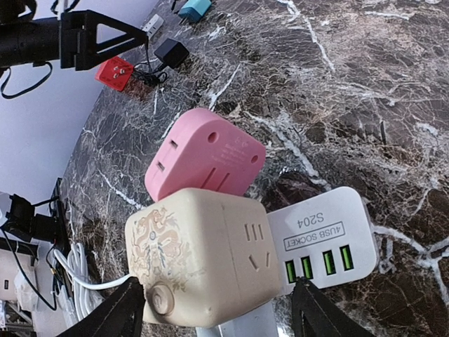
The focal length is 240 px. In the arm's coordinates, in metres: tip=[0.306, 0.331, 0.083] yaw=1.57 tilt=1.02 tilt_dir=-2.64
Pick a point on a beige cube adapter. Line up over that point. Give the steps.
Beige cube adapter: at (203, 256)
Where the gripper would land: (218, 291)
Error right in the image: about 0.006 m (as if seen from straight overhead; perspective puts the point's pixel left of the landing spot)
Error up in the image: about 0.015 m
Image right, in the arm's axes = (cos(yaw), sin(yaw)) = (cos(1.57), sin(1.57)) = (0.001, 1.000)
Image up, in the arm's axes = (-sin(yaw), cos(yaw)) = (-1.000, 0.001)
Move = error right * image right + error up * image up = 0.006 * (0.001, 1.000) + 0.015 * (-1.000, 0.001) = (-0.015, 0.006) m
Goal = tip + move = (0.306, 0.331) + (-0.015, 0.006) = (0.291, 0.337) m
Distance to move = sqrt((-0.015)^2 + 0.006^2) = 0.016 m
Already lined up (within 0.02 m)? 0.016 < 0.02, so yes
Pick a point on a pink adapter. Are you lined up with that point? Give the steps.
Pink adapter: at (205, 156)
Where the gripper would land: (218, 291)
Error right in the image: about -0.005 m
Error up in the image: about 0.063 m
Image right, in the arm's axes = (cos(yaw), sin(yaw)) = (cos(1.57), sin(1.57)) = (0.001, 1.000)
Image up, in the arm's axes = (-sin(yaw), cos(yaw)) = (-1.000, 0.001)
Move = error right * image right + error up * image up = -0.005 * (0.001, 1.000) + 0.063 * (-1.000, 0.001) = (-0.063, -0.005) m
Goal = tip + move = (0.306, 0.331) + (-0.063, -0.005) = (0.243, 0.326) m
Distance to move = sqrt((-0.063)^2 + (-0.005)^2) = 0.063 m
Lined up (within 0.02 m)? 0.063 >= 0.02, so no
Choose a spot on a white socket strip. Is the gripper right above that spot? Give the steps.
White socket strip: at (323, 239)
Where the gripper would land: (218, 291)
Error right in the image: about 0.035 m
Error up in the image: about 0.022 m
Image right, in the arm's axes = (cos(yaw), sin(yaw)) = (cos(1.57), sin(1.57)) = (0.001, 1.000)
Image up, in the arm's axes = (-sin(yaw), cos(yaw)) = (-1.000, 0.001)
Move = error right * image right + error up * image up = 0.035 * (0.001, 1.000) + 0.022 * (-1.000, 0.001) = (-0.022, 0.035) m
Goal = tip + move = (0.306, 0.331) + (-0.022, 0.035) = (0.284, 0.366) m
Distance to move = sqrt((-0.022)^2 + 0.035^2) = 0.041 m
Lined up (within 0.02 m)? 0.041 >= 0.02, so no
